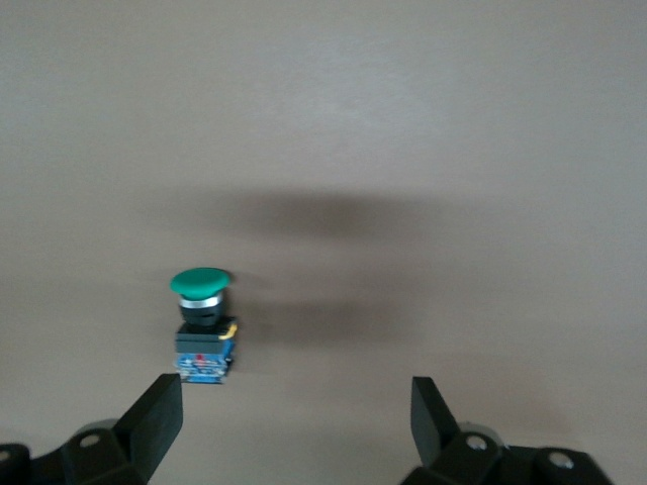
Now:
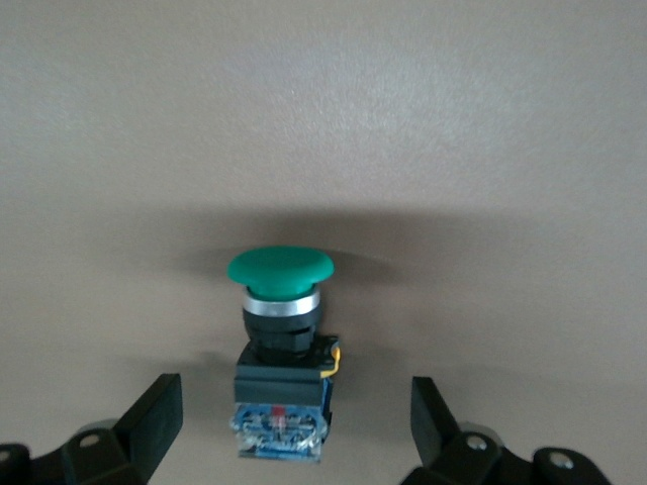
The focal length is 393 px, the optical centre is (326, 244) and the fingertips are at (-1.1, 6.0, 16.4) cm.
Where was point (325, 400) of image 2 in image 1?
[225, 351]
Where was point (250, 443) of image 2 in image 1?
[185, 374]
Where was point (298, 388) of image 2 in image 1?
[209, 345]
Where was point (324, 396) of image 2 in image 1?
[226, 349]
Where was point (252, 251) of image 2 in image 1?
[185, 272]
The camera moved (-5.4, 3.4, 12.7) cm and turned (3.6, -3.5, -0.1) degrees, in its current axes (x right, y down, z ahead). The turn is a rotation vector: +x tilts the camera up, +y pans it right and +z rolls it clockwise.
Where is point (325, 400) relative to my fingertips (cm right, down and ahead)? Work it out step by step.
Match in image 1: (225, 351)
Lens distortion: small
With the camera's turn undone = (225, 351) rotated by (-3.6, 3.5, 0.1) degrees = (248, 376)
Parallax in x = 248 - 325 = -77 px
Pixels from centre = 248 - 326 = -78 px
Depth = (focal length * move right - pixels from centre * move ahead) / parallax = (393 * (-5.4) - (-78) * 12.7) / (-77) = (-2122.2 - (-990.6)) / (-77) = -1131.6 / (-77) = 14.7 cm
Right of the camera = (x - centre x) * depth / focal length = (325 - 326) * 14.7 / 393 = 0.0 cm
Down from the camera = (y - centre y) * depth / focal length = (400 - 244) * 14.7 / 393 = 5.8 cm
From the fingertips = (right, down, depth) - fingertips = (0.0, 5.8, 14.7) - (-1.1, 6.0, 16.4) = (1.1, -0.2, -1.7) cm
Is that point where the fingertips would close? yes
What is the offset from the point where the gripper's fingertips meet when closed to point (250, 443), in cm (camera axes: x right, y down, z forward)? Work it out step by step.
Match in image 1: (185, 374)
Lens distortion: small
With the camera's turn undone = (185, 374) rotated by (-3.6, 3.5, 0.1) degrees = (208, 399)
Parallax in y = 399 - 443 = -44 px
Pixels from centre = 399 - 244 = 155 px
Depth = (focal length * move down - pixels from centre * move ahead) / parallax = (393 * 3.4 - 155 * 12.7) / (-44) = (1336.2 - 1968.5) / (-44) = -632.3 / (-44) = 14.4 cm
Right of the camera = (x - centre x) * depth / focal length = (250 - 326) * 14.4 / 393 = -2.8 cm
Down from the camera = (y - centre y) * depth / focal length = (443 - 244) * 14.4 / 393 = 7.3 cm
From the fingertips = (right, down, depth) - fingertips = (-2.8, 7.3, 14.4) - (-1.1, 6.0, 16.4) = (-1.7, 1.3, -2.0) cm
Is that point where the fingertips would close? maybe
